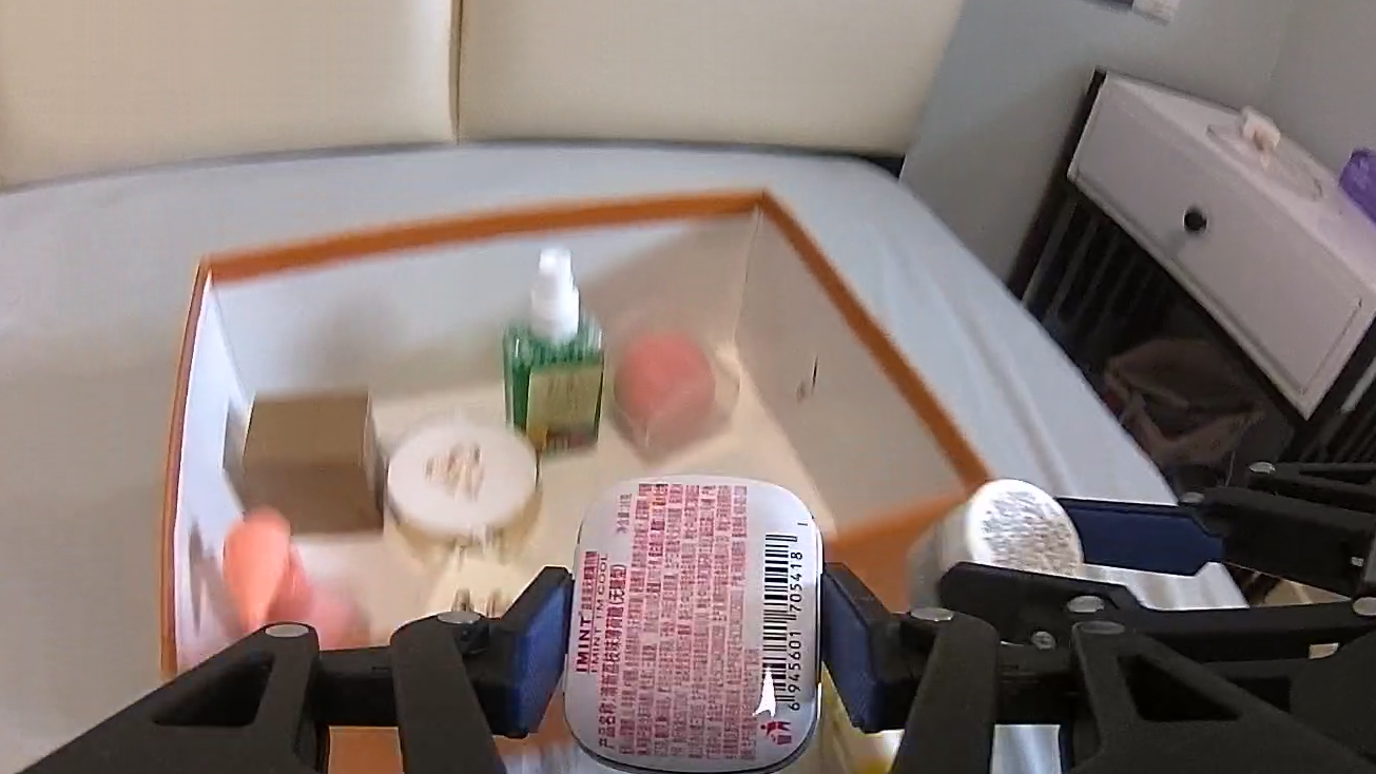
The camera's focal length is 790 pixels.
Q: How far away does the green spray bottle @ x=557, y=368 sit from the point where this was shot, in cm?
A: About 35.2 centimeters
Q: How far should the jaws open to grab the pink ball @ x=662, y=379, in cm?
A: About 5.2 centimeters
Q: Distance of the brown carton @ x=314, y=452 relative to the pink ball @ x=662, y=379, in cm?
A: About 16.8 centimeters
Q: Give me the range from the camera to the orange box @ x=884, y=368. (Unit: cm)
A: About 33.0 centimeters
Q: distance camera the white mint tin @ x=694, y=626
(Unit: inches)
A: About 5.1 inches
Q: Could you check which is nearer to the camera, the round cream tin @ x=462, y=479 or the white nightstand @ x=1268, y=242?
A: The round cream tin
